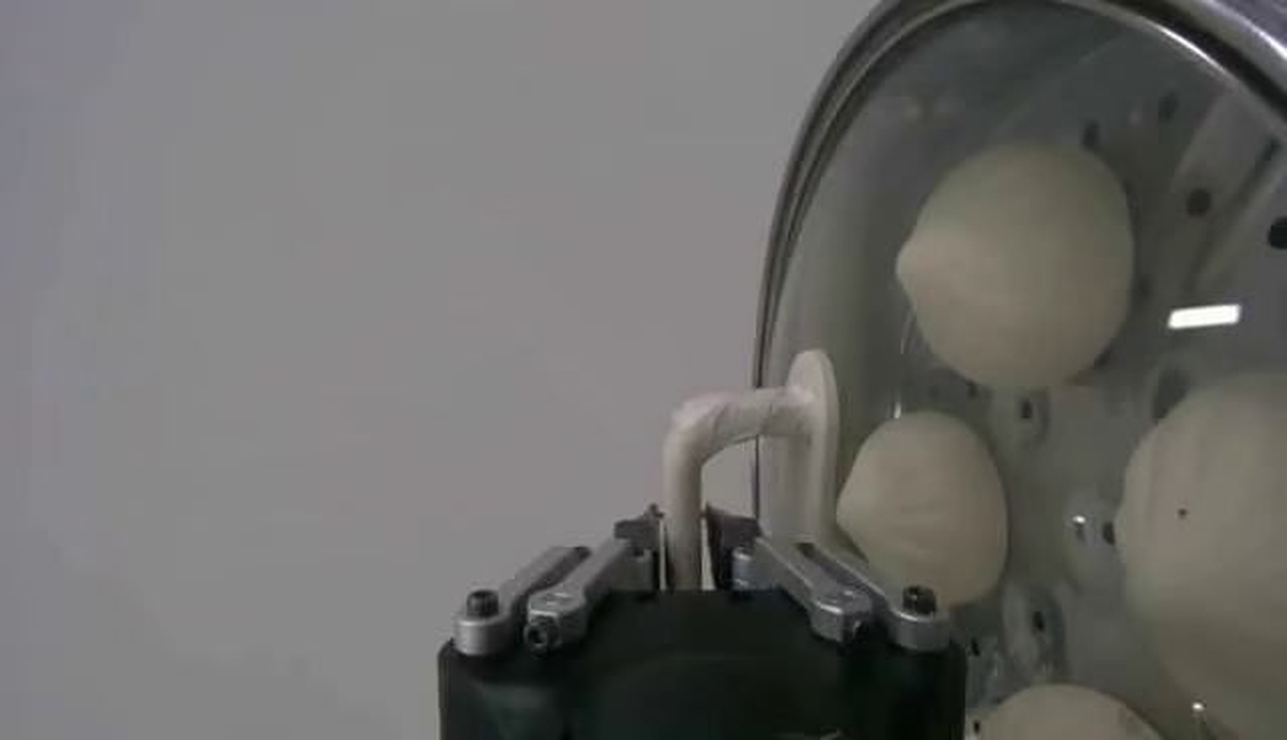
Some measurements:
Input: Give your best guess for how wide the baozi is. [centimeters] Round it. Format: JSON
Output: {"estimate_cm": 7}
